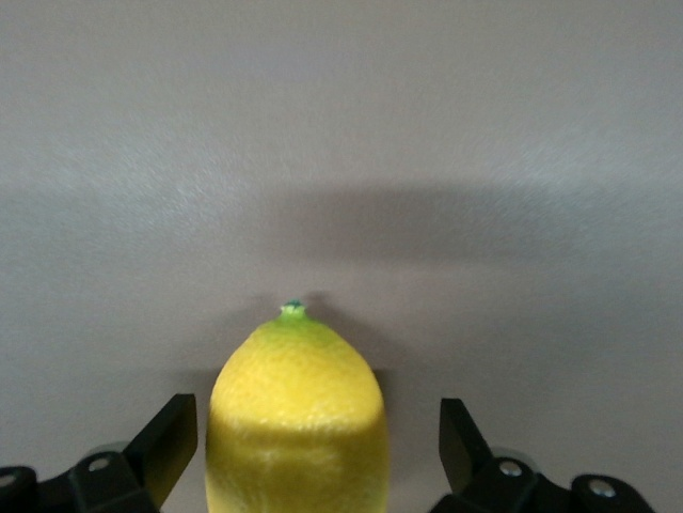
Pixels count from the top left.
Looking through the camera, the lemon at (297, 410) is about 4.8 in away.
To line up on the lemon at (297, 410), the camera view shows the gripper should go up.
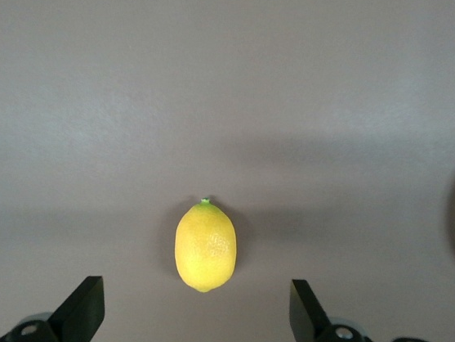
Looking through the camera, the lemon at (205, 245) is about 11.6 in away.
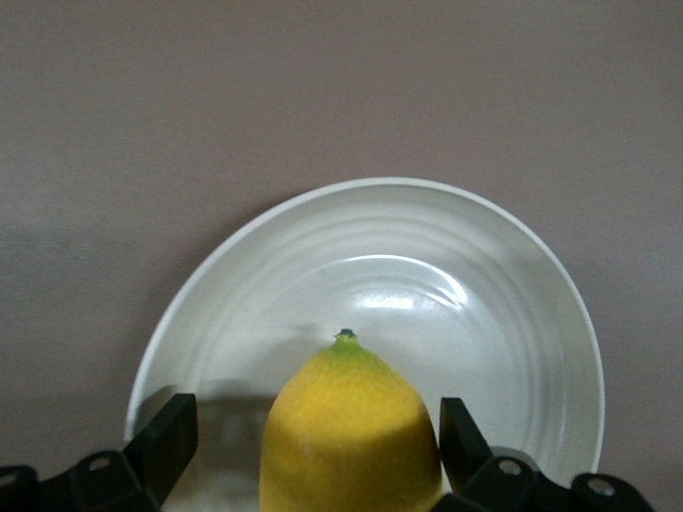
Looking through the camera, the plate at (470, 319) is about 7.2 in away.
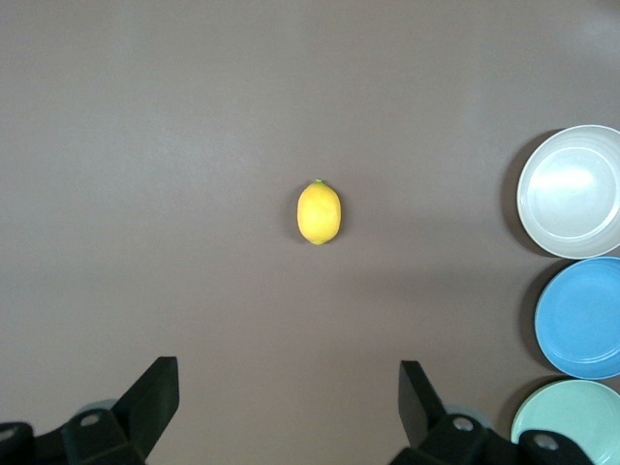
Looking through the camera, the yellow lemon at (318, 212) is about 20.3 in away.
